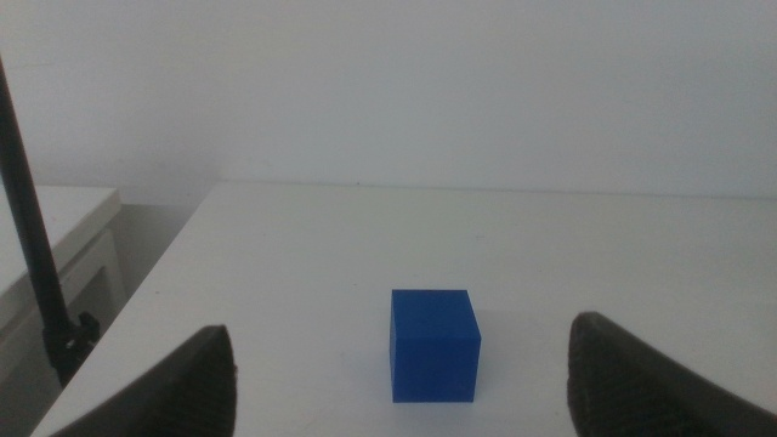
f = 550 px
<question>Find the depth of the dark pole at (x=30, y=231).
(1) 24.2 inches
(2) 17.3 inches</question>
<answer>2</answer>
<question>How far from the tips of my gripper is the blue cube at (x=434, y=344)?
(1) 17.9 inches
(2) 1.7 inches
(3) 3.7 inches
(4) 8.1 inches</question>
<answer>4</answer>
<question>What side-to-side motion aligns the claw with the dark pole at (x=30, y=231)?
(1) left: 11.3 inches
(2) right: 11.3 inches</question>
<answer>1</answer>
